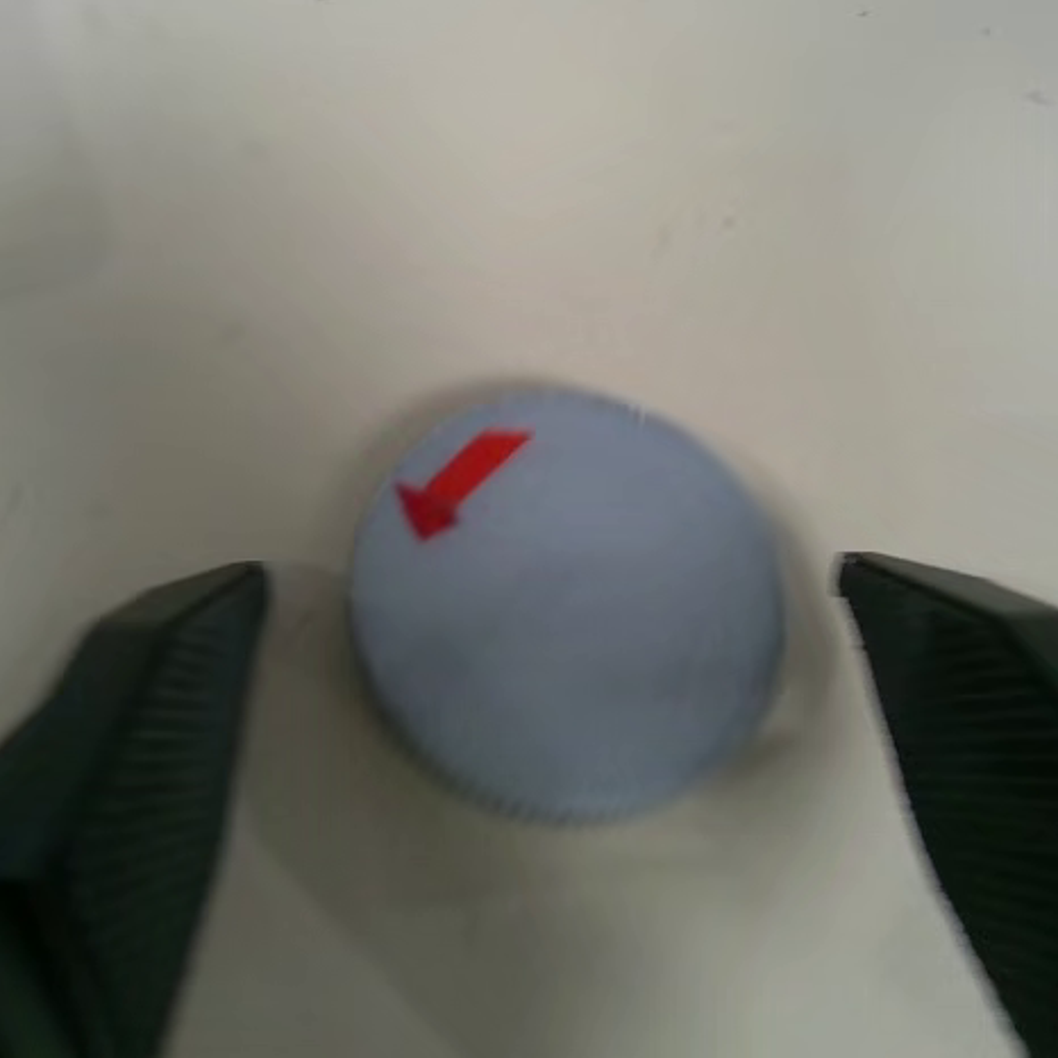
1. Need depth of the lid from the camera.
A: 22.9 centimetres
B: 9.4 centimetres
C: 35.7 centimetres
D: 14.7 centimetres
B
2. I'd like to know the width of the lid.
A: 1.8 centimetres
B: 4.8 centimetres
C: 2.9 centimetres
B
